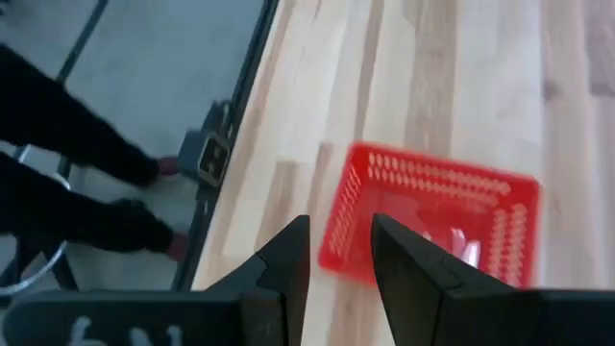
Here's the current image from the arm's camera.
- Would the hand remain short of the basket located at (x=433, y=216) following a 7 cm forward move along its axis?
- Yes
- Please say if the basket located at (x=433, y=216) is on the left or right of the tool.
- Right
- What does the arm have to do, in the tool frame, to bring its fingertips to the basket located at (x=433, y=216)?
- 10.8 cm right, 8.5 cm down, 16.5 cm forward
